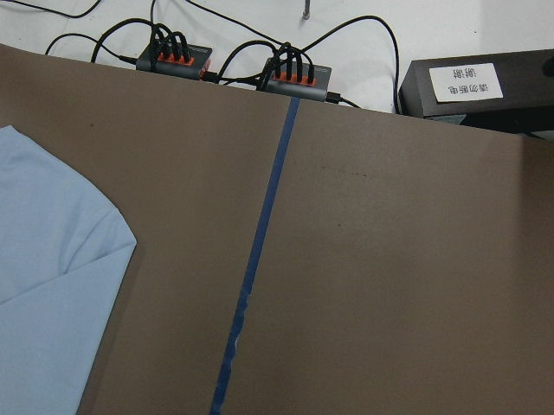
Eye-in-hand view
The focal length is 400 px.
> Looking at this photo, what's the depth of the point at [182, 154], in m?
Close to 0.434 metres.
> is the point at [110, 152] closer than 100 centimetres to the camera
Yep
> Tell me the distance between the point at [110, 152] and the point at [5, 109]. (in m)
0.143 metres
